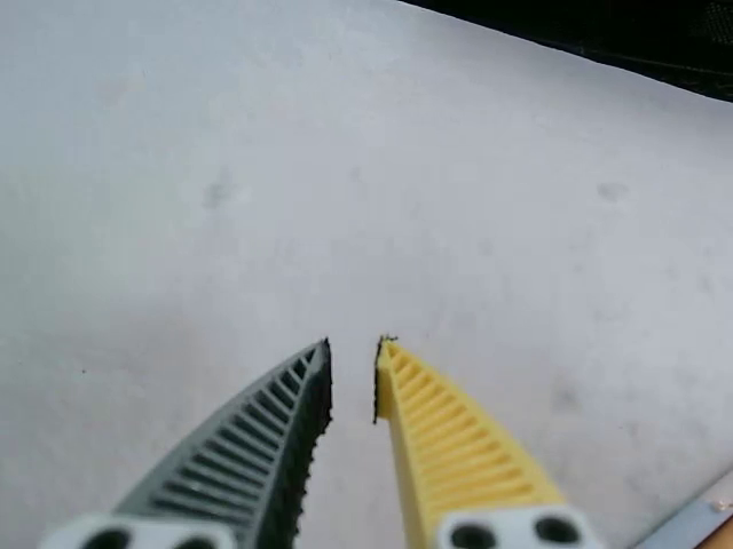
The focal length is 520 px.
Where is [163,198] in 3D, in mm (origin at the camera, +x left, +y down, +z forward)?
(101, -38, 255)

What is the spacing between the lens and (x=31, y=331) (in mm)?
216

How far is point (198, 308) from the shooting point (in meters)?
0.23

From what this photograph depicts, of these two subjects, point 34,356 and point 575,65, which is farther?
point 575,65

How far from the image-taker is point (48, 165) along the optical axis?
258 mm

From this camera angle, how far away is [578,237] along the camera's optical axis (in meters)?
0.27

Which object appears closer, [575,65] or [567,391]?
[567,391]

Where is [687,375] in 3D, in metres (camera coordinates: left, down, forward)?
(-0.146, 0.046, 0.238)

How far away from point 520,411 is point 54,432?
18.6 cm

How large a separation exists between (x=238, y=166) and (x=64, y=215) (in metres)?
0.09

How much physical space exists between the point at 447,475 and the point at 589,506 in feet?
0.49

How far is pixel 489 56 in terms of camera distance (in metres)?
0.33

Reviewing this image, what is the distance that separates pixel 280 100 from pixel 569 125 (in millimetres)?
172

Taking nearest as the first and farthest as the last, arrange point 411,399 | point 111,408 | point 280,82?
point 411,399, point 111,408, point 280,82

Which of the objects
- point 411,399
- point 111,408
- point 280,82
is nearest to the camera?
point 411,399

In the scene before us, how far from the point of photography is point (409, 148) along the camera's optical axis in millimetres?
289

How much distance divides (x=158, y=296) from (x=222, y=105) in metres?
0.12

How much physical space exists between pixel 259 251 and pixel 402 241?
0.230 ft

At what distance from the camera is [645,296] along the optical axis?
0.26m

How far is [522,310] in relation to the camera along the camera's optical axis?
0.25m

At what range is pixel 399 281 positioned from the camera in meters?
0.25

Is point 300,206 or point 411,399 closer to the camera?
point 411,399

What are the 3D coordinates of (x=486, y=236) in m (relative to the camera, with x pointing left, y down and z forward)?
(-0.060, -0.021, 0.265)
